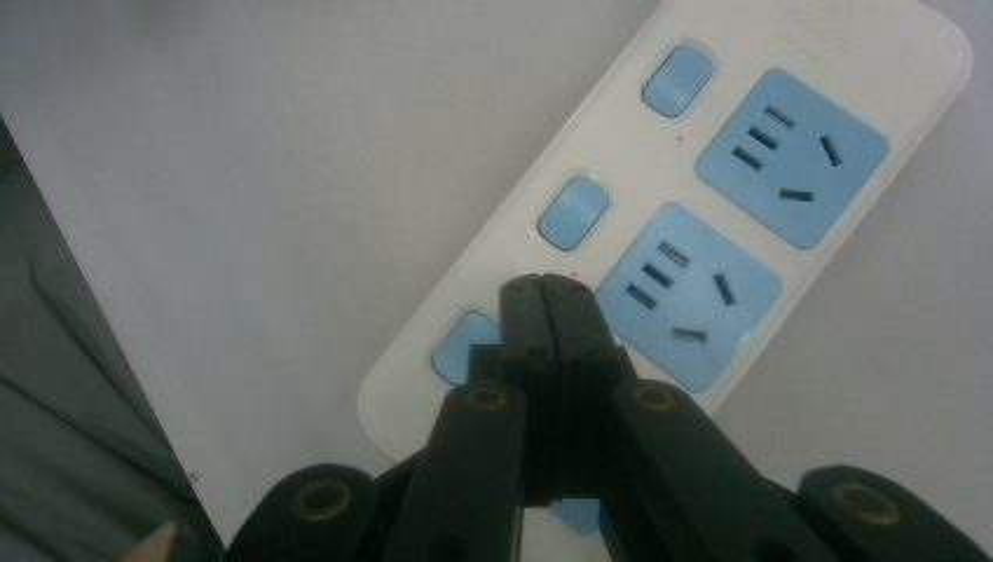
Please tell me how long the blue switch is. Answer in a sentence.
Taking its longest dimension, the blue switch measures about 0.7 inches.
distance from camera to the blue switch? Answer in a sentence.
The blue switch has a depth from the camera of 4.9 inches.
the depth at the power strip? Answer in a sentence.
The range from the camera to the power strip is 4.7 inches.
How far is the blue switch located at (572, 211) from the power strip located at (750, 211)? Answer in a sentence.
The power strip lies at a distance from the blue switch of about 1.7 inches.
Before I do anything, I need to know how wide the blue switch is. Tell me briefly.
The width of the blue switch is 0.4 inches.
